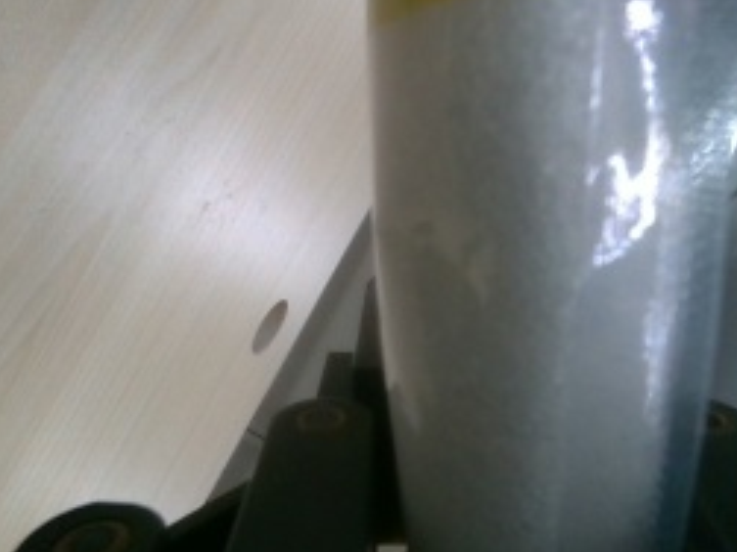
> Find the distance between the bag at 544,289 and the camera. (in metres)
0.057 m
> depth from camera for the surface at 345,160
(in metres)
0.494 m
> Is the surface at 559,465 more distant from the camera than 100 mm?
no
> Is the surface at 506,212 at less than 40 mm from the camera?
no
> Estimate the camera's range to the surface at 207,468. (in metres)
0.558 m
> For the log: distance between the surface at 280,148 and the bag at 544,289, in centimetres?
34.0 cm
